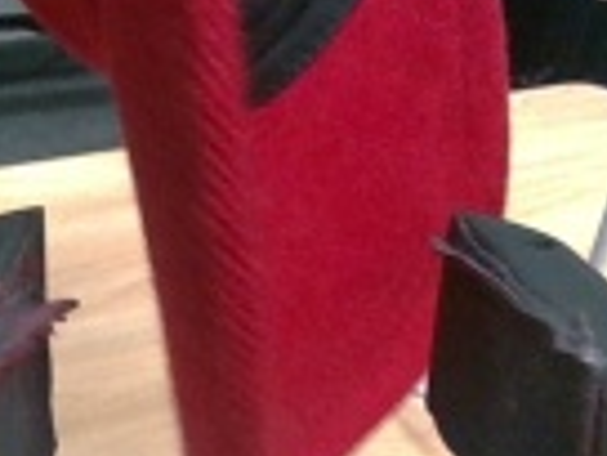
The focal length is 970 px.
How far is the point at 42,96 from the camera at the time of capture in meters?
2.008

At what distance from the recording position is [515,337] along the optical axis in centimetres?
9.0

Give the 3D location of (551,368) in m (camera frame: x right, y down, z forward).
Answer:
(0.020, 0.012, 0.084)

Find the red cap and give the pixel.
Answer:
(283, 145)

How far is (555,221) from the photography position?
0.561m

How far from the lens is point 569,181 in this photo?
609 mm

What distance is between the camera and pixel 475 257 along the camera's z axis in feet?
0.327

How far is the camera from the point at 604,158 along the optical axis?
0.646 metres

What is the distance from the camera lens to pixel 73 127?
1909 mm

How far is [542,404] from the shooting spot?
0.086 metres
